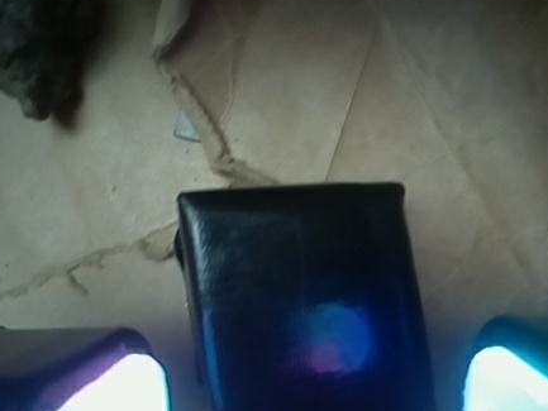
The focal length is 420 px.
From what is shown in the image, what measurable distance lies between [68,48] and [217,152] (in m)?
0.04

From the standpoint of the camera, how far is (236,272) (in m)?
0.07

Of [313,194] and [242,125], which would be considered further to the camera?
[242,125]

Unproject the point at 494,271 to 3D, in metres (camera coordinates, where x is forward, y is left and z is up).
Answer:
(0.098, -0.054, -0.016)

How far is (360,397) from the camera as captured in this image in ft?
0.23

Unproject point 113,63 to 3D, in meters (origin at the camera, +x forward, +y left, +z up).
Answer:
(0.103, 0.039, 0.035)

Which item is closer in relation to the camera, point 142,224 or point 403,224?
point 403,224

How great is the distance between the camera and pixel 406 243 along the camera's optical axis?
7.8 centimetres

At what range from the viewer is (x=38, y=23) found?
0.08 metres

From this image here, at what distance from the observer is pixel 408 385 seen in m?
0.07

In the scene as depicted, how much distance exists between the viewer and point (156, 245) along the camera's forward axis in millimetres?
98

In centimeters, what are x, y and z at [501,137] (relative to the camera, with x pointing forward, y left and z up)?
(9.7, -5.5, 1.7)

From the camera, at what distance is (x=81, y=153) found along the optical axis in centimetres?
10.1

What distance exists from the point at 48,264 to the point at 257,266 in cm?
5.6

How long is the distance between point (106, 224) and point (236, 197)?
43 mm

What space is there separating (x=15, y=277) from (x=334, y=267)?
74 millimetres

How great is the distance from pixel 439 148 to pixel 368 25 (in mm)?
36

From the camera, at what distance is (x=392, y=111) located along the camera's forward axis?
0.10 meters

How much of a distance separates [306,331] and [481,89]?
0.07 m

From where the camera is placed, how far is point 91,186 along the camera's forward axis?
3.93 inches

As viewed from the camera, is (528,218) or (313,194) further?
(528,218)
